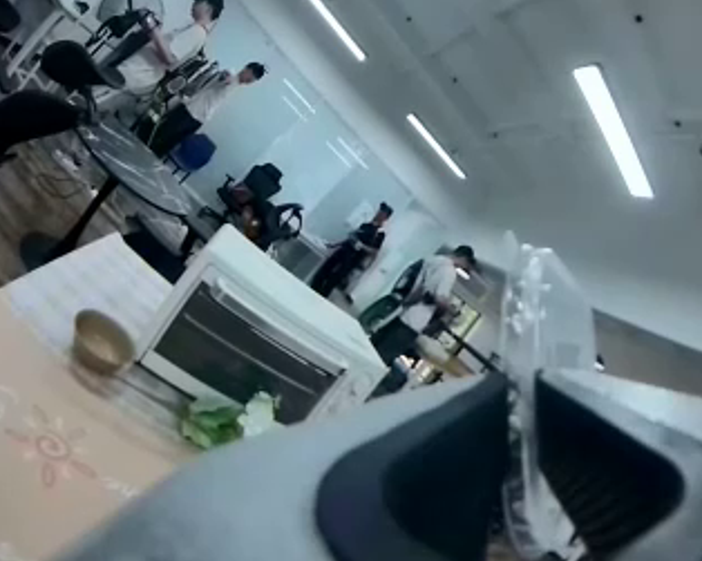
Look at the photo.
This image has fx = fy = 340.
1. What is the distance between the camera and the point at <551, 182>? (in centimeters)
~478.7 cm.
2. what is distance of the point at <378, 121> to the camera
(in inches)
~220.2 in.
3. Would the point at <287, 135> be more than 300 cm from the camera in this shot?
Yes.
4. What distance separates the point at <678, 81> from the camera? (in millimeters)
~1589 mm.
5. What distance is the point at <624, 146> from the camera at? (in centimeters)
~180.1 cm.
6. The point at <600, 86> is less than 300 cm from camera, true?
Yes.
